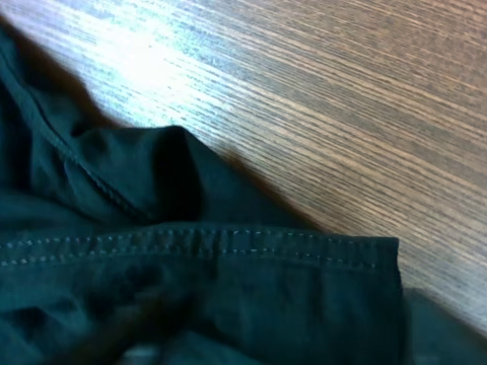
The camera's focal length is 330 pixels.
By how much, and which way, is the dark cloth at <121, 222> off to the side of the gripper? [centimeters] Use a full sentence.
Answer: The sideways correction needed to align the end effector with the dark cloth at <121, 222> is 6.2 centimeters left.
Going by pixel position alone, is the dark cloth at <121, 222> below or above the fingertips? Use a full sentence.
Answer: In the image, the dark cloth at <121, 222> is above the fingertips.
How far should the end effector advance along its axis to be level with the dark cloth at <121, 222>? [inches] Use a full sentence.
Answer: In the pointing direction, the distance still to close between the jaws and the dark cloth at <121, 222> is 1.2 inches.
